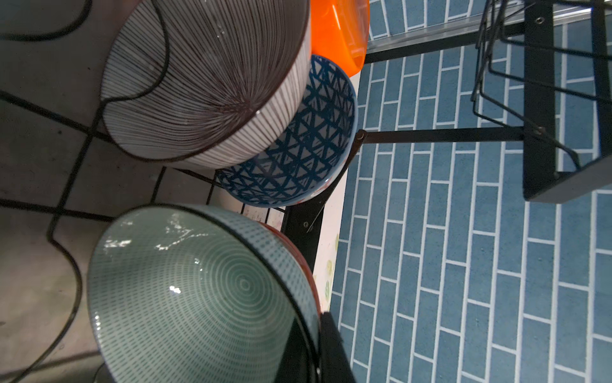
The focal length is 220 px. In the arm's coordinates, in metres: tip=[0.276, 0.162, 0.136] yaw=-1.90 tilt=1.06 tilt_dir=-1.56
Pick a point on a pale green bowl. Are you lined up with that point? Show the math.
Pale green bowl: at (199, 298)
Going straight down, the gripper lands at: (206, 279)
Gap right in the image ≈ -0.002 m
Gap up in the image ≈ -0.012 m
Image right, in the arm's axes = (cos(yaw), sin(yaw)) = (cos(-1.90), sin(-1.90)) = (-0.323, -0.946)
Image up, in the arm's axes = (-sin(yaw), cos(yaw)) = (0.946, -0.323)
Move = gap right × image right + gap up × image up = -0.002 × (-0.323, -0.946) + (-0.012) × (0.946, -0.323) = (-0.011, 0.006) m
Goal = tip + move = (0.276, 0.162) + (-0.011, 0.006) = (0.265, 0.168) m
Length of the move = √((-0.011)² + 0.006²) = 0.013 m
Lined up (within 0.02 m)? 0.013 < 0.02, so yes
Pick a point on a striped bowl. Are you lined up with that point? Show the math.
Striped bowl: at (205, 83)
Going straight down, the gripper lands at: (206, 279)
Gap right in the image ≈ 0.023 m
Gap up in the image ≈ 0.111 m
Image right, in the arm's axes = (cos(yaw), sin(yaw)) = (cos(-1.90), sin(-1.90)) = (-0.323, -0.946)
Image up, in the arm's axes = (-sin(yaw), cos(yaw)) = (0.946, -0.323)
Move = gap right × image right + gap up × image up = 0.023 × (-0.323, -0.946) + 0.111 × (0.946, -0.323) = (0.098, -0.058) m
Goal = tip + move = (0.276, 0.162) + (0.098, -0.058) = (0.374, 0.104) m
Length of the move = √(0.098² + (-0.058)²) = 0.114 m
Lined up (within 0.02 m)? 0.114 ≥ 0.02, so no
